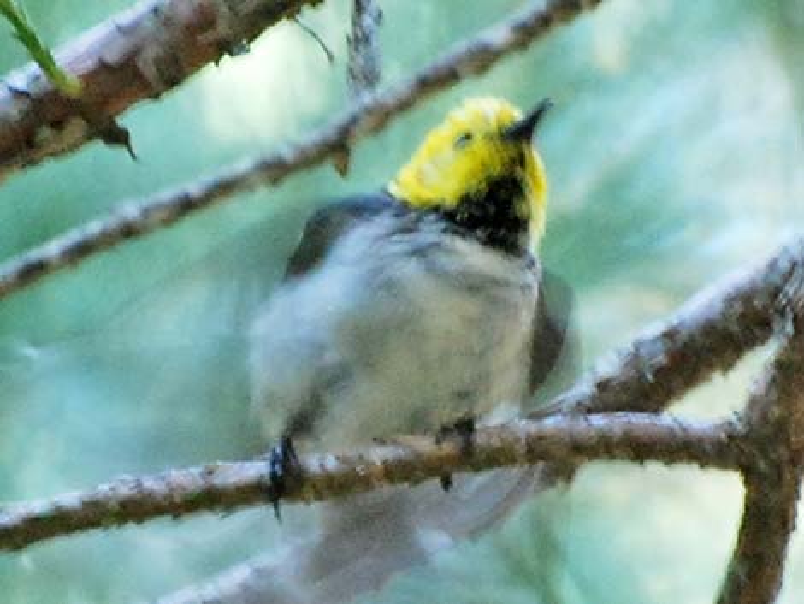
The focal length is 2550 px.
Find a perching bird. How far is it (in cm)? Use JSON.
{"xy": [411, 337], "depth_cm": 42.0}
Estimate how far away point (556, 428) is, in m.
0.360
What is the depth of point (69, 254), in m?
0.374
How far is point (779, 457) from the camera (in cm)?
36.0
